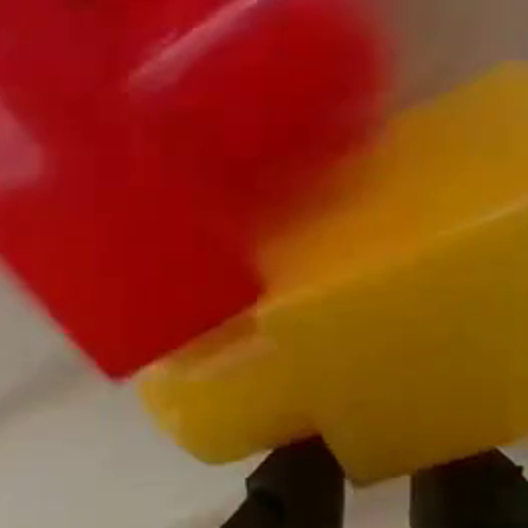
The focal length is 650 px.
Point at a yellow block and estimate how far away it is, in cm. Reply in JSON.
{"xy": [454, 324], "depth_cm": 7.0}
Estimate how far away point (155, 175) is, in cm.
6.2
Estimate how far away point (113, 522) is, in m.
0.141
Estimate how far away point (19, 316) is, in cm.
10.5
